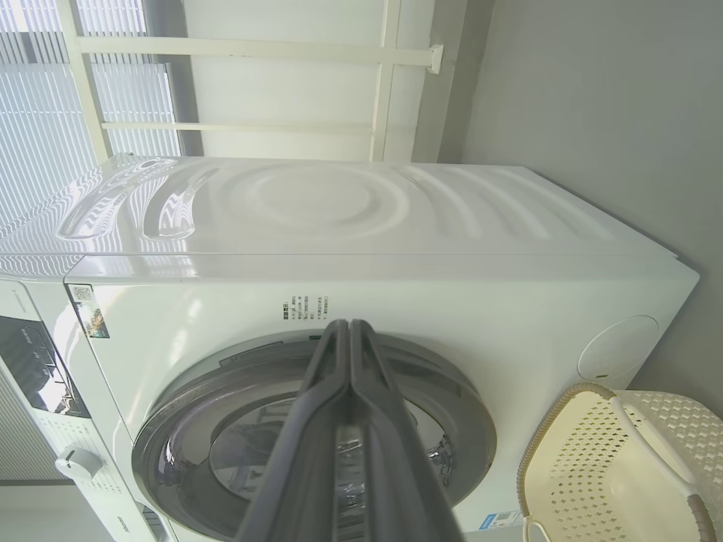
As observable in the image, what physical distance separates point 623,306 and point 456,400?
0.743 ft

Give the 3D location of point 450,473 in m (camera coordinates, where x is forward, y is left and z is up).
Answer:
(0.510, -0.125, -0.288)

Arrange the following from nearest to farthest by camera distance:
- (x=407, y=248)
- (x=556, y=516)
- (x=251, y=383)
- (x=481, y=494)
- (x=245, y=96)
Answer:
(x=251, y=383) < (x=407, y=248) < (x=556, y=516) < (x=481, y=494) < (x=245, y=96)

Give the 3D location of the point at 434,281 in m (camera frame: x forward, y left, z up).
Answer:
(0.388, -0.073, -0.011)

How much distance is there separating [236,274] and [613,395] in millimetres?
438

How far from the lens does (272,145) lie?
1261 mm

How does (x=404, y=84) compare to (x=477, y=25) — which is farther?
(x=404, y=84)

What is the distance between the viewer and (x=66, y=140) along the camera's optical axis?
3.800ft

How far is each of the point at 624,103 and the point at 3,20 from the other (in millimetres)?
1544

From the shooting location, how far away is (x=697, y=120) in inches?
18.94

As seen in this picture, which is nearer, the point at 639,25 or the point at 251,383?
the point at 251,383

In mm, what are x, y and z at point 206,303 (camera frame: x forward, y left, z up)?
(361, 157, -33)

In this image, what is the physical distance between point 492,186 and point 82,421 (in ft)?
2.381

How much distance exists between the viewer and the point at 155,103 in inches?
45.15

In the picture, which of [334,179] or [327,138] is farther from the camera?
[327,138]

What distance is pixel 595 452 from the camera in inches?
22.10

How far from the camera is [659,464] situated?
351 millimetres

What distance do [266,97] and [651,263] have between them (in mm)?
1117

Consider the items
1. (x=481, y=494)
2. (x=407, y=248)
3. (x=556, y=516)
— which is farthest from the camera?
(x=481, y=494)

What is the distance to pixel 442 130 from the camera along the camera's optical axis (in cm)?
111.7

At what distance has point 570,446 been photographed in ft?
1.821

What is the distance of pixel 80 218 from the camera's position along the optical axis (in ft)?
1.430

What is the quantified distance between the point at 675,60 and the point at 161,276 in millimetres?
688
